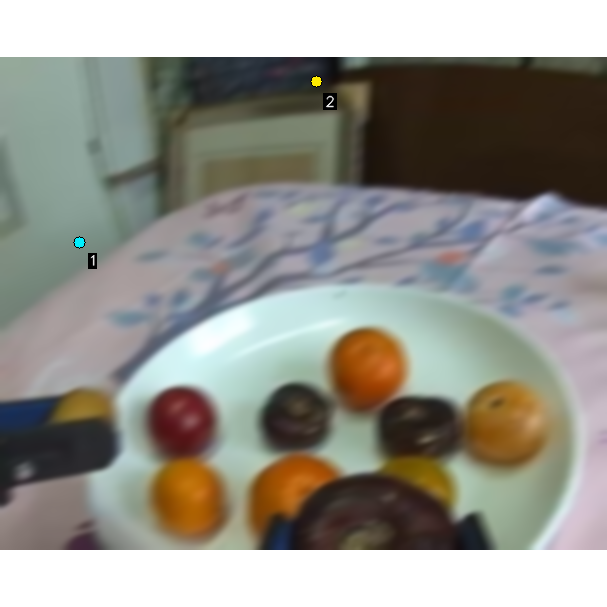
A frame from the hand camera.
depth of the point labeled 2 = 132.9 cm
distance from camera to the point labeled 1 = 139.8 cm
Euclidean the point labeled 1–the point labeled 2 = 80.8 cm
